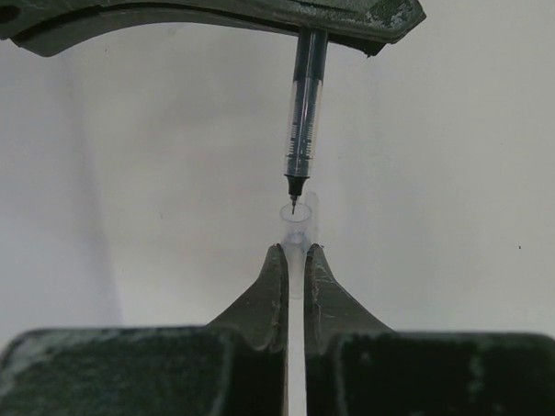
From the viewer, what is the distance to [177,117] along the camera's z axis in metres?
0.467

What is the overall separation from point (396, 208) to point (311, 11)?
202 millimetres

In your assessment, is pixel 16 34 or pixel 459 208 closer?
pixel 16 34

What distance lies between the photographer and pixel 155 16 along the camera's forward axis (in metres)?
0.128

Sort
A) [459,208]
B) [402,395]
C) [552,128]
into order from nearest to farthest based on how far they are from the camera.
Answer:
[402,395]
[552,128]
[459,208]

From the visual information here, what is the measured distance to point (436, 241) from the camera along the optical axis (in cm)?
27.2

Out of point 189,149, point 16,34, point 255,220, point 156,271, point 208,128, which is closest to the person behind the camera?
point 16,34

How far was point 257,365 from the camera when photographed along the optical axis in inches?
1.80

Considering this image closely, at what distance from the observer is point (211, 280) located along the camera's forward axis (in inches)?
18.66

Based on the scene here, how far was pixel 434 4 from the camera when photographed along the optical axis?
0.813ft

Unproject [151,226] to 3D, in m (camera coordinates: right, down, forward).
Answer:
(-0.172, 0.025, 0.553)

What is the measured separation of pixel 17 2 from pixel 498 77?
23.7cm

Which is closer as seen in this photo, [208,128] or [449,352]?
[449,352]

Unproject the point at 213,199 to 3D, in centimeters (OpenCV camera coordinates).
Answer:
(-7.0, -0.9, 44.5)

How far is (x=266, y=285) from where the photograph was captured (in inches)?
4.02

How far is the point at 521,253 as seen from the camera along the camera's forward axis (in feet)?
0.772

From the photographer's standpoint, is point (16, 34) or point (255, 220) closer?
point (16, 34)

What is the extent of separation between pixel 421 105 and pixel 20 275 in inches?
23.64

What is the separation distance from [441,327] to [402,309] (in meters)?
0.031

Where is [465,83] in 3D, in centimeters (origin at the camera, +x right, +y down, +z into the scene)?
(12.0, -8.0, 24.2)

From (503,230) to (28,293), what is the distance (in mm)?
634

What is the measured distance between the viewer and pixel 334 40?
5.10 inches

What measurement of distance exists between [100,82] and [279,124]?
365mm
